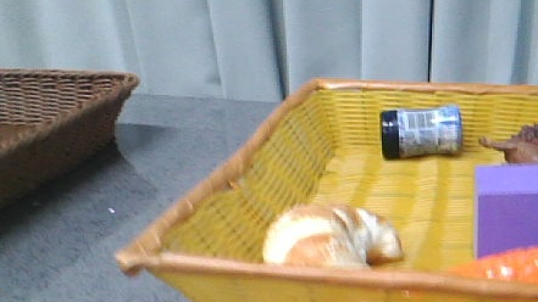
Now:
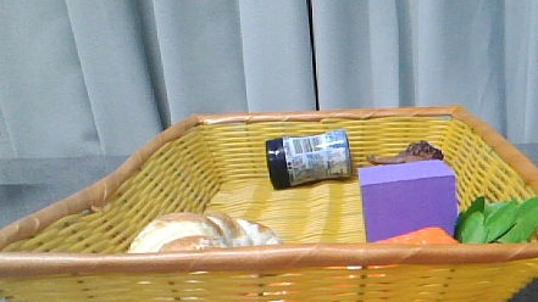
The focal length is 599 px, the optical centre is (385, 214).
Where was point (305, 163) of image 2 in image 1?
[417, 139]
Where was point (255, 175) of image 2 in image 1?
[367, 143]
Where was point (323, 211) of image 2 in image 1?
[431, 192]
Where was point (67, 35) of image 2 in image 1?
out of view
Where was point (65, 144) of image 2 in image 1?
[190, 85]
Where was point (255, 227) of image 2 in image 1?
[374, 219]
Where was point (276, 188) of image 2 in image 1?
[386, 158]
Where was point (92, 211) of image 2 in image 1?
[230, 187]
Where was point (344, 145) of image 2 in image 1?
[456, 123]
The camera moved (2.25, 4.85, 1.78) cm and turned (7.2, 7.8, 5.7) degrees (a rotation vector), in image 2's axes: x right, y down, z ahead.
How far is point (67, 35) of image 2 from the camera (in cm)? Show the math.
In image 1: out of view, so can't triangulate
Estimated depth: about 73.4 cm
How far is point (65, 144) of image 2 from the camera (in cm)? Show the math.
In image 1: (190, 85)
Lens distortion: small
With the camera's turn undone = (190, 85) rotated by (-7.2, -7.8, -5.7) degrees = (91, 182)
Shift in y = 182 - 144 = 38 px
Pixels from centre = 182 - 214 = -32 px
Depth = (focal length * move down - pixels from centre * move ahead) / shift = (599 * 4.85 - (-32) * 1.78) / 38 = (2905.15 - (-56.96)) / 38 = 2962.11 / 38 = 78.0 cm
